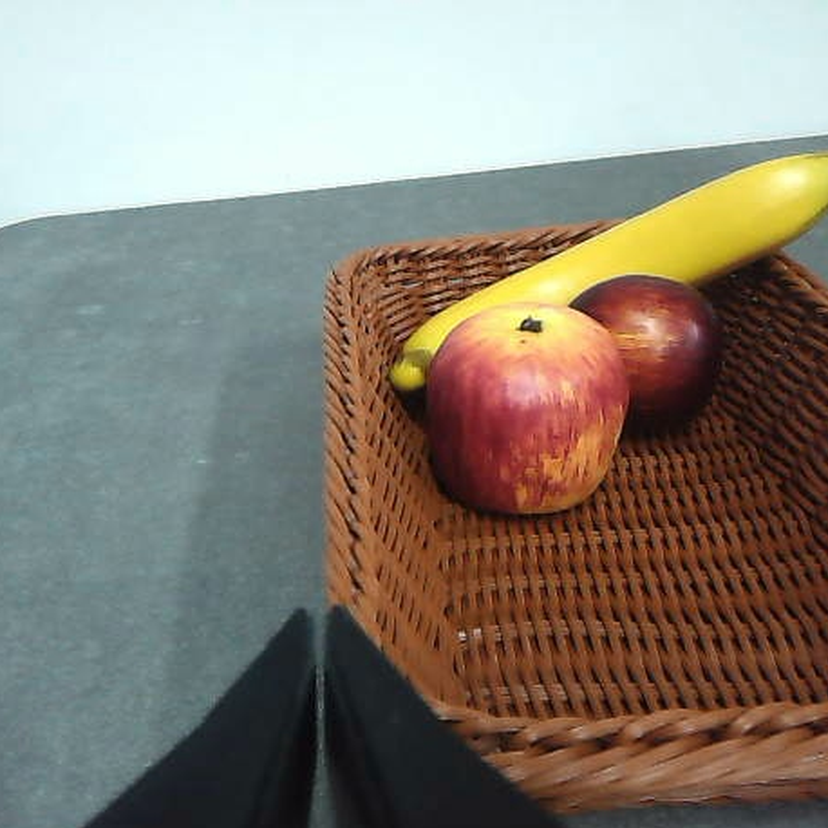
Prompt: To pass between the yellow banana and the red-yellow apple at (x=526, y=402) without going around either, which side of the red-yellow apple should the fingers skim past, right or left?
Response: right

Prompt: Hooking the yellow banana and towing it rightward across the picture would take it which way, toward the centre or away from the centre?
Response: away from the centre

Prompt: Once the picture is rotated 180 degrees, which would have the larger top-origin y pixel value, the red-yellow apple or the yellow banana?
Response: the yellow banana

